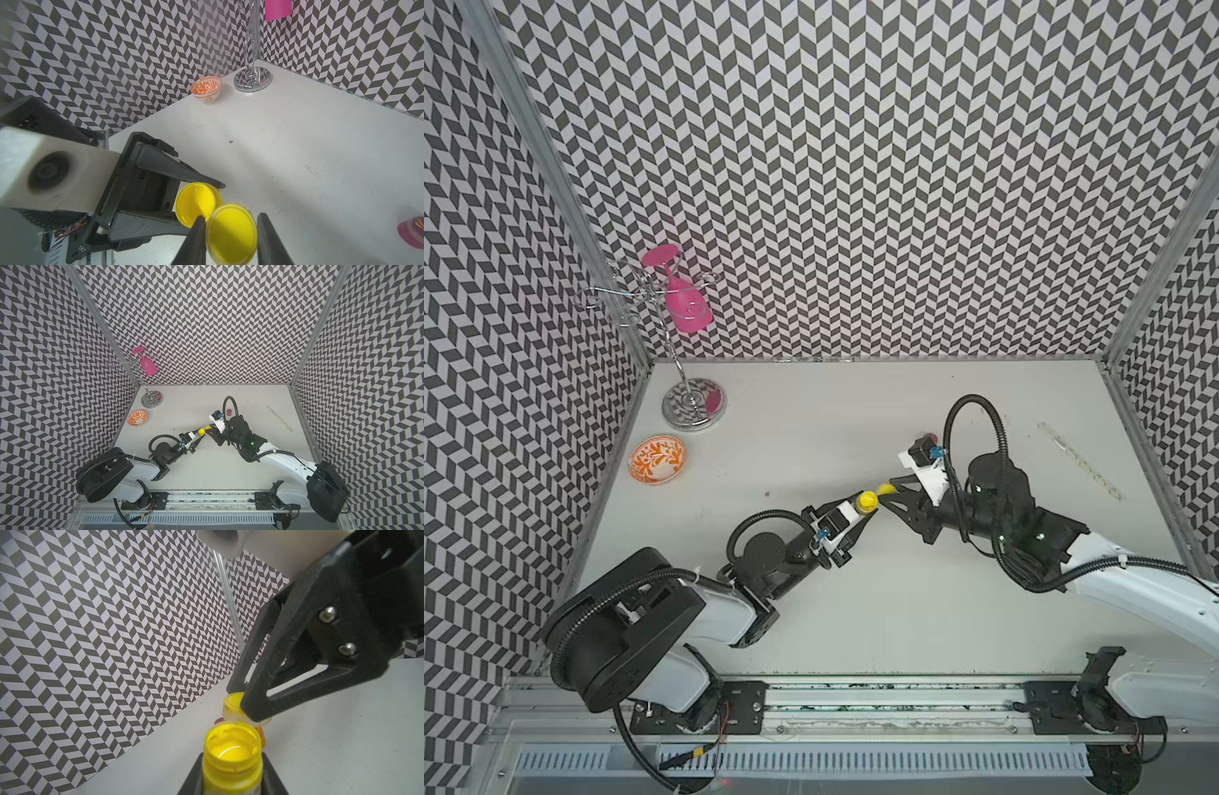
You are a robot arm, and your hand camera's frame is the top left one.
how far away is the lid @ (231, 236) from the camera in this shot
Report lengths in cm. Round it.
9 centimeters
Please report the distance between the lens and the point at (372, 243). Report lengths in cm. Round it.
23 centimeters
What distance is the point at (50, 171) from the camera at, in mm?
83 millimeters
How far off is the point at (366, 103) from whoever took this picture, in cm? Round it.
43 centimeters
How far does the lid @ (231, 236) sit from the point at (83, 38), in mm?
603 millimeters
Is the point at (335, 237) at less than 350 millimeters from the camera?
Yep
